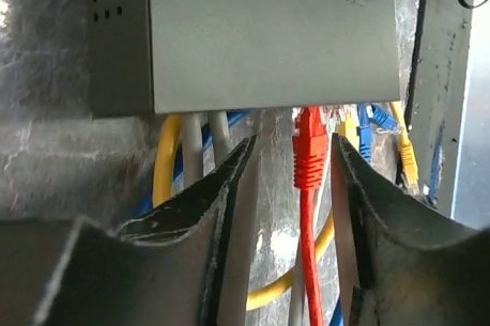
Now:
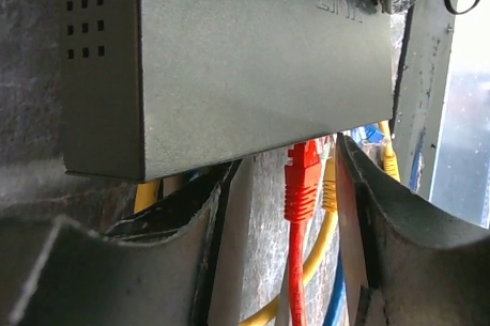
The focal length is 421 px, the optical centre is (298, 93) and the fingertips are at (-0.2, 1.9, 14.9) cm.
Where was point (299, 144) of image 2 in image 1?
[304, 113]
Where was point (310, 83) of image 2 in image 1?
[309, 55]
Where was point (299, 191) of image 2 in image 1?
[306, 160]
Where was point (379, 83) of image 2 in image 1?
[383, 63]
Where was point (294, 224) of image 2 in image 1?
[304, 192]
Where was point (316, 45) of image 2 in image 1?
[315, 21]
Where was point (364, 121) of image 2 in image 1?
[369, 97]
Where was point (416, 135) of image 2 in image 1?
[435, 128]
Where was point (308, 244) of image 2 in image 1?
[319, 217]
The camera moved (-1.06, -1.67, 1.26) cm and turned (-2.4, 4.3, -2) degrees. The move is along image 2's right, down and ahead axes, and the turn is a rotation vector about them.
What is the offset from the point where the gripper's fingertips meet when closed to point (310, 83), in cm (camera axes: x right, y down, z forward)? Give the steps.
In image 1: (309, 55)
Lens distortion: small
Corrected for the turn = (309, 55) rotated by (2.4, -4.3, 2) degrees = (279, 37)
Parallax in y = 37 - 83 = -46 px
Pixels from centre = 37 - 93 = -56 px
Depth = (focal length · move down - pixels from centre · move ahead) / parallax = (421 · (-1.67) - (-56) · 1.26) / (-46) = (-703.07 - (-70.56)) / (-46) = -632.51 / (-46) = 13.8 cm
Right of the camera = (x - centre x) · depth / focal length = (310 - 298) · 13.8 / 421 = 0.4 cm
Down from the camera = (y - centre y) · depth / focal length = (83 - 93) · 13.8 / 421 = -0.3 cm
From the fingertips = (right, down, depth) - fingertips = (0.4, -0.3, 13.8) - (-0.2, 1.9, 14.9) = (0.6, -2.2, -1.1) cm
Between the fingers? no
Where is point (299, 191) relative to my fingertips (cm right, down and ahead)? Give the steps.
In image 1: (306, 160)
Lens distortion: small
Corrected for the turn = (306, 160) rotated by (2.4, -4.3, 2) degrees = (272, 142)
Parallax in y = 142 - 191 = -49 px
Pixels from centre = 142 - 93 = 49 px
Depth = (focal length · move down - pixels from centre · move ahead) / parallax = (421 · (-1.67) - 49 · 1.26) / (-49) = (-703.07 - 61.74) / (-49) = -764.81 / (-49) = 15.6 cm
Right of the camera = (x - centre x) · depth / focal length = (299 - 298) · 15.6 / 421 = 0.0 cm
Down from the camera = (y - centre y) · depth / focal length = (191 - 93) · 15.6 / 421 = 3.6 cm
From the fingertips = (right, down, depth) - fingertips = (0.0, 3.6, 15.6) - (-0.2, 1.9, 14.9) = (0.2, 1.7, 0.7) cm
Between the fingers? maybe
